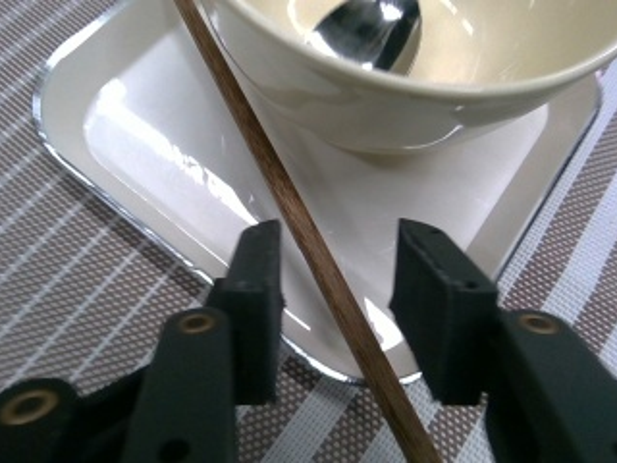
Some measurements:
What's the camera depth reading for the thin brown chopstick at pixel (x=299, y=222), in m?
Answer: 0.106
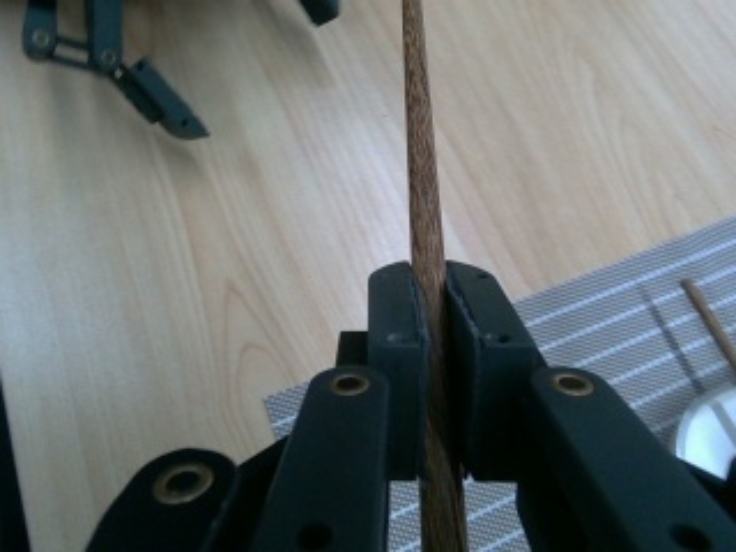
What's the camera depth reading for the point at (x=403, y=192), in m?
Answer: 0.253
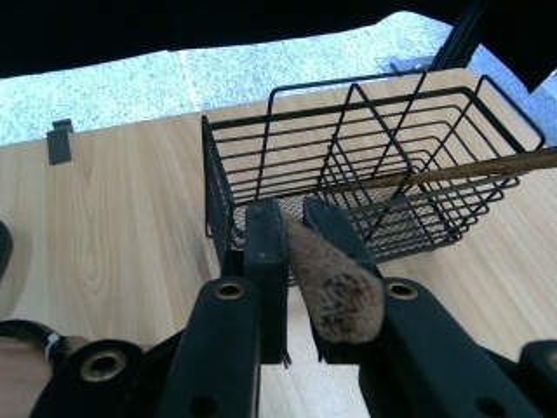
What's the camera depth reading for the point at (x=94, y=49), in m?
Answer: 1.077
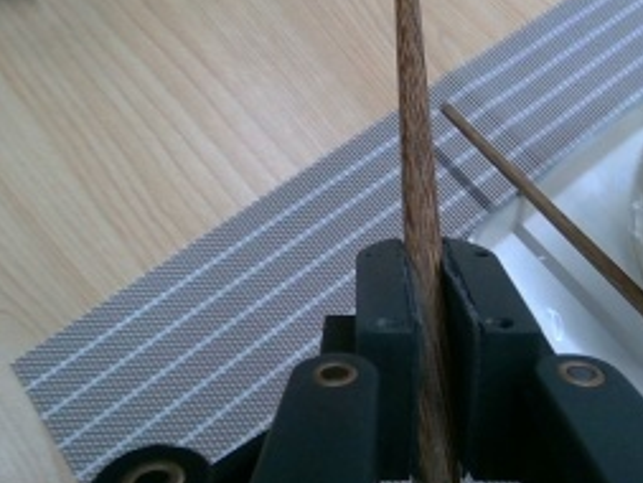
What's the camera depth reading for the white square plate at pixel (x=603, y=329), in m?
Answer: 0.206
